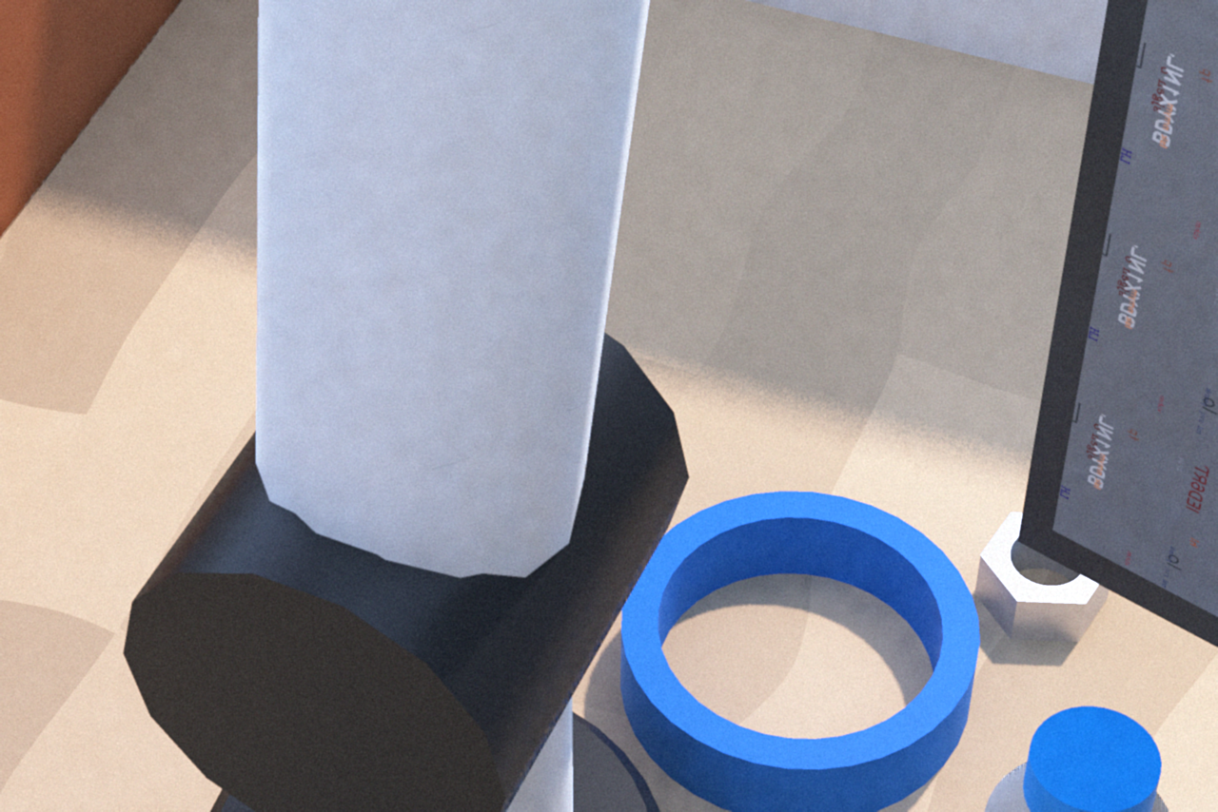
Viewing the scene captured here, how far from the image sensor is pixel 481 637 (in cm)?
58.6

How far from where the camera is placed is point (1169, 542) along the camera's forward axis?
0.696 metres

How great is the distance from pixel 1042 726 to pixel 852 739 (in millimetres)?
91

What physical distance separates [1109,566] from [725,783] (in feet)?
0.388

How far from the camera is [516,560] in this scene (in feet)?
1.944

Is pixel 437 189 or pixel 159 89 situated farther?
pixel 159 89

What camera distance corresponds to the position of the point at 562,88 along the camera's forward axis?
19.49 inches

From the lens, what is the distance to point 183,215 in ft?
3.035

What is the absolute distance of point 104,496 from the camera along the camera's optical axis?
843mm

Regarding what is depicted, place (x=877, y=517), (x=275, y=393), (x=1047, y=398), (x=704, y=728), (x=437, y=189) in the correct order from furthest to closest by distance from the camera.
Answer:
1. (x=877, y=517)
2. (x=704, y=728)
3. (x=1047, y=398)
4. (x=275, y=393)
5. (x=437, y=189)

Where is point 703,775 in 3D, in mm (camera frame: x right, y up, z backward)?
(25, -96, -764)

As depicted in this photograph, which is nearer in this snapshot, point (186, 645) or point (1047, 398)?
point (186, 645)

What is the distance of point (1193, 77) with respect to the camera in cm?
60.5

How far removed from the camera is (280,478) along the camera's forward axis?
587 mm

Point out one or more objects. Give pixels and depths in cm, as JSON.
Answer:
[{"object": "nut", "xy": [1030, 599], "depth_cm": 79.7}]

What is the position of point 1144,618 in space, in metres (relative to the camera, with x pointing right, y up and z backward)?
(0.149, -0.059, -0.815)

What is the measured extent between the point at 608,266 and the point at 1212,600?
0.708 ft

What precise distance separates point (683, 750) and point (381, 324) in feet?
0.854
